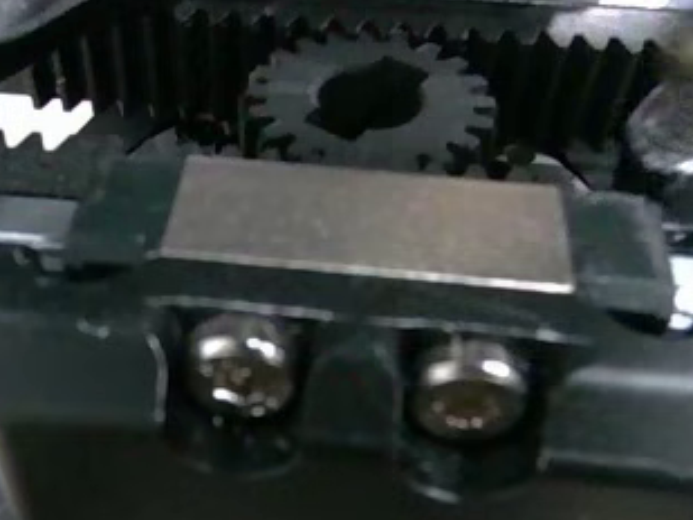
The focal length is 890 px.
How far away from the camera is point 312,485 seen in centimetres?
4.7

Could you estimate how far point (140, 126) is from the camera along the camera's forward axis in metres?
0.07

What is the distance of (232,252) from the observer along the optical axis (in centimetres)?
4.9

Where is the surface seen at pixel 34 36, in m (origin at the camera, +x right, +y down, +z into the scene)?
(-0.021, -0.015, 0.059)

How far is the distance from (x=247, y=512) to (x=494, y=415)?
14 millimetres

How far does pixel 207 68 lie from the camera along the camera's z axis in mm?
68

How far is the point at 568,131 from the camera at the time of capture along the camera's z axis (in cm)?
6.8

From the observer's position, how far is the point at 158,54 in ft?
0.22

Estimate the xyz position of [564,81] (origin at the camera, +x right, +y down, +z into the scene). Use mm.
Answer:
(15, -13, 67)

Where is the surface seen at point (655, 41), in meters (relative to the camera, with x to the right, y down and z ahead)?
(0.021, -0.015, 0.066)

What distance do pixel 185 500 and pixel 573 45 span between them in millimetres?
42

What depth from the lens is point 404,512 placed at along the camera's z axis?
0.05 m

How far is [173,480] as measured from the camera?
4.7 cm

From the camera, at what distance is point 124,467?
0.152 ft
